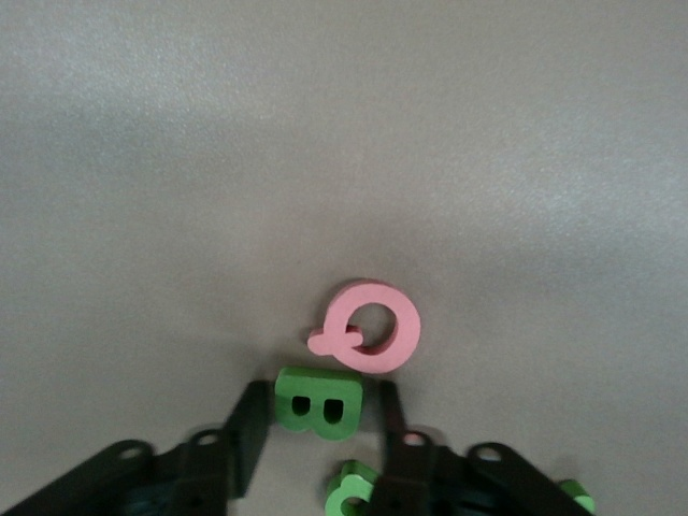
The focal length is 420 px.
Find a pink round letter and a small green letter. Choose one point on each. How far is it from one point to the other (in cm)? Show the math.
Pink round letter: pixel (340, 339), depth ≈ 14.2 cm
Small green letter: pixel (320, 400), depth ≈ 14.7 cm
Offset in the image plane ≈ 2.4 cm
Depth offset = 14.7 - 14.2 = 0.5 cm
Straight-line distance = sqrt(offset in the image plane^2 + depth offset^2) = sqrt(2.4^2 + 0.5^2) = 2.5 cm
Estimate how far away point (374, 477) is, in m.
0.16
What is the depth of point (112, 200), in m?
0.14
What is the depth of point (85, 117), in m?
0.14
